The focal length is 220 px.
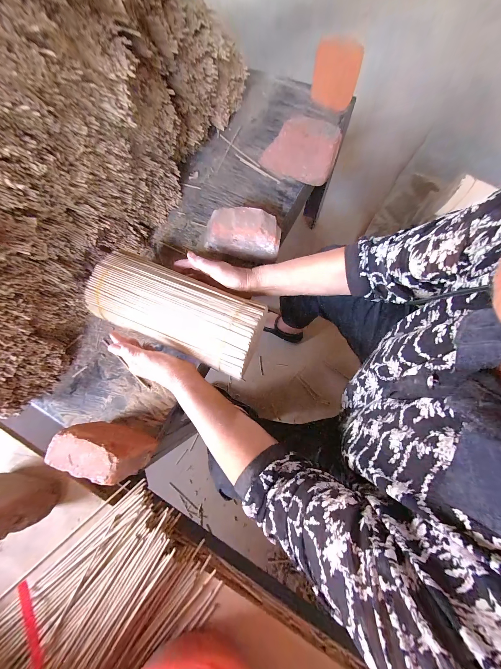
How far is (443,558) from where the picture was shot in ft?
0.46

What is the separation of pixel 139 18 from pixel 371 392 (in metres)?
0.69

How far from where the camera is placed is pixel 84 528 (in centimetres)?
38.1

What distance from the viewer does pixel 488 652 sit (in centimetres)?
10.4

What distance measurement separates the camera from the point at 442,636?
4.64 inches

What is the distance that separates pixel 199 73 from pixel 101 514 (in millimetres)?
911

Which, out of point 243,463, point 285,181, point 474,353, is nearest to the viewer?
point 474,353

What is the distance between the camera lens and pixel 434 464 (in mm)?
182

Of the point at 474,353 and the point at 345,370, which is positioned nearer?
the point at 474,353

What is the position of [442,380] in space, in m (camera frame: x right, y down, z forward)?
(0.179, 0.043, 0.209)

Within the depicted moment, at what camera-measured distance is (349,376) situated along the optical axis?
87.1 cm

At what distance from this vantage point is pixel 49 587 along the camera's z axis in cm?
35.0

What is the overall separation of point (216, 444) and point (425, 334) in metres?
0.31

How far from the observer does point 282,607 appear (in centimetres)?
35.3

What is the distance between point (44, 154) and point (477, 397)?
58.2 centimetres

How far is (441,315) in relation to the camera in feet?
0.83

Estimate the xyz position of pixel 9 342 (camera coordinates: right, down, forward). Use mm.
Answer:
(-415, 15, 385)

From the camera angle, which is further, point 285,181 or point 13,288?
point 285,181

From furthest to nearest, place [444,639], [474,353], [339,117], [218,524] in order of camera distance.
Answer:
[218,524] > [339,117] > [474,353] > [444,639]

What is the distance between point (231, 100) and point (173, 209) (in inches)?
13.82

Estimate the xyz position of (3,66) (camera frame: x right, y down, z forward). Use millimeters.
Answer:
(-288, -311, 260)

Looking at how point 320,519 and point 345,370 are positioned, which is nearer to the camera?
point 320,519

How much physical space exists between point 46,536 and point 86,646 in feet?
0.53
